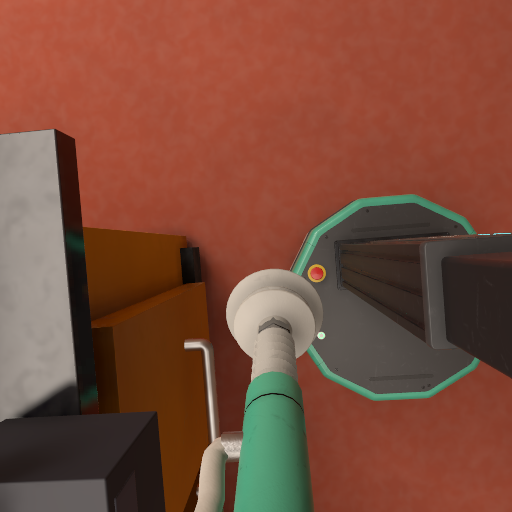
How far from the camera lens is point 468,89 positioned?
4.201 ft

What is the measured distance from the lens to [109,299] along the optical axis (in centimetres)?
73.1

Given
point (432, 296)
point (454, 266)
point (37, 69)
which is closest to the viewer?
point (454, 266)

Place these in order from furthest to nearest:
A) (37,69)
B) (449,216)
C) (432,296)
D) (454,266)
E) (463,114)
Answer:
(37,69) → (463,114) → (449,216) → (432,296) → (454,266)

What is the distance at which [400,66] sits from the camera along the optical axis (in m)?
1.292

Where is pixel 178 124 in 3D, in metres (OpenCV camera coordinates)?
(-0.256, -0.435, 1.345)

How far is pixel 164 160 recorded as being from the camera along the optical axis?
1.351 meters

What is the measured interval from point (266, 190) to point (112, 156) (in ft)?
1.737

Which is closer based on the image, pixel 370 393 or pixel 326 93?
pixel 370 393

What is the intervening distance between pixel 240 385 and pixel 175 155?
31.26 inches

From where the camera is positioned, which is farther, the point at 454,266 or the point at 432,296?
the point at 432,296

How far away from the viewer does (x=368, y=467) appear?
1334mm

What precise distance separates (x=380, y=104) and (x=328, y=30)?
291 mm

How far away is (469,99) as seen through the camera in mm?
1281

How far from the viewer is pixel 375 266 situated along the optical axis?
0.656 metres

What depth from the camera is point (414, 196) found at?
106.2 centimetres

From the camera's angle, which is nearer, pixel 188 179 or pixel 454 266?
pixel 454 266

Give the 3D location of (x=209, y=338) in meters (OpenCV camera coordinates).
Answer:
(-0.155, 0.275, 1.357)

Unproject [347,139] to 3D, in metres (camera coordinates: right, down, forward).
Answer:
(0.295, -0.375, 1.310)

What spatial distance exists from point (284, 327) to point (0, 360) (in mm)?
380

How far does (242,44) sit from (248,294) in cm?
134.2

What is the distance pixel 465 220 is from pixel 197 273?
781 mm

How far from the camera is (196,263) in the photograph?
129.0 centimetres
